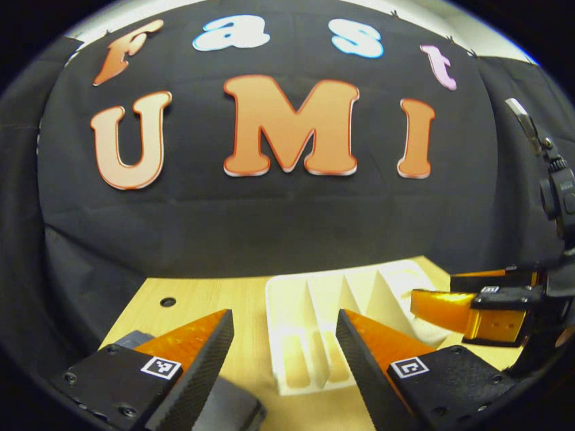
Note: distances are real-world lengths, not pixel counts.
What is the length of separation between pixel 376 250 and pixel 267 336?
496mm

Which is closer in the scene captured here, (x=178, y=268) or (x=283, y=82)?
(x=283, y=82)

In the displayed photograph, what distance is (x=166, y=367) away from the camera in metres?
0.056

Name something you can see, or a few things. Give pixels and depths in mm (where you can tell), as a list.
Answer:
- table (201, 299): 583 mm
- schoolbag (225, 415)

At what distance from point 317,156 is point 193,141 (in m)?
0.343

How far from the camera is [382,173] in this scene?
1.986 ft

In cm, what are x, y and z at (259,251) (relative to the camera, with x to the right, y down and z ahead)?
(-9.0, 13.1, 67.9)

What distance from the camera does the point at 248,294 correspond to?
24.20 inches

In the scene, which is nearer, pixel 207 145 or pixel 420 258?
pixel 207 145

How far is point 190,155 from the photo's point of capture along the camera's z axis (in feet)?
1.750

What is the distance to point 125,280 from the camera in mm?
636

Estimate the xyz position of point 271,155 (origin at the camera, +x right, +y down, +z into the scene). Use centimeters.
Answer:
(-4.2, -18.4, 56.4)

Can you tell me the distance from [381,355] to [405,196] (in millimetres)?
697

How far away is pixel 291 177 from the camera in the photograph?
59.9 cm

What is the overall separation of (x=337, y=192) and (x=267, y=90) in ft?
1.272

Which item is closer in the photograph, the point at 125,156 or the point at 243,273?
the point at 125,156

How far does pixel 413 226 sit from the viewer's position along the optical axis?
0.713 m

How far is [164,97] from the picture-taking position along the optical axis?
0.458 meters
